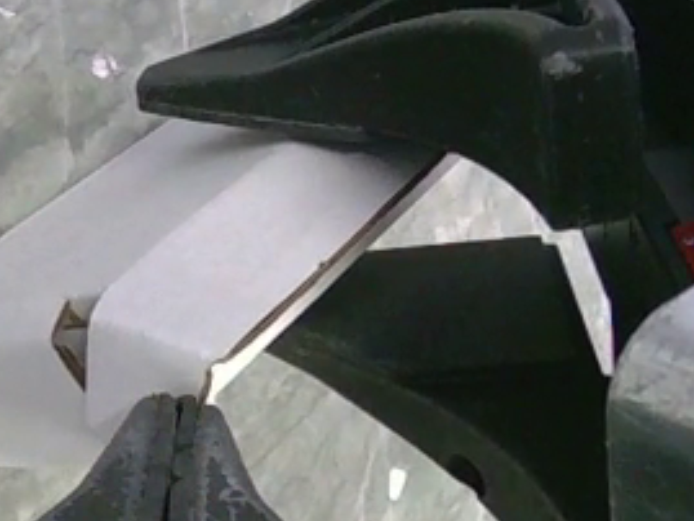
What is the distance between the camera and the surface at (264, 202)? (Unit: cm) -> 18.1 centimeters
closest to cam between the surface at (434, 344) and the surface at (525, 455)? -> The surface at (525, 455)
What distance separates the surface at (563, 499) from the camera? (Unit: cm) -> 16.3 centimeters
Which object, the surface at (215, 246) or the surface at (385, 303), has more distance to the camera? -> The surface at (385, 303)
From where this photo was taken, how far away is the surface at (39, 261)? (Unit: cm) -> 18.8 centimeters
